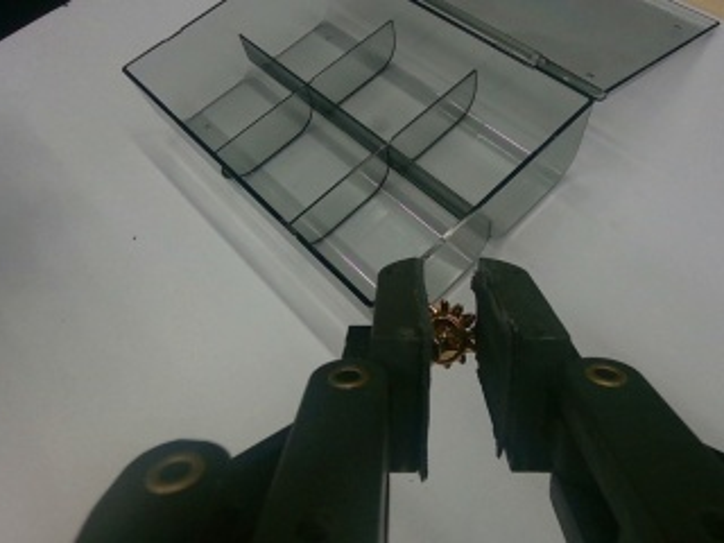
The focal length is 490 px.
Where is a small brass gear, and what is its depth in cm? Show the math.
Location: (451, 322)
Opposite edges: (452, 306), (452, 360)
Span in the image = 360 - 306 = 54 px
Real span: about 1.2 cm
Distance = focal length * real span / span in the image = 490 * 1.2 / 54 = 10.9 cm
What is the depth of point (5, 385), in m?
0.217
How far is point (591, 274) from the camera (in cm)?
20.7
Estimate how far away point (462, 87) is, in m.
0.231
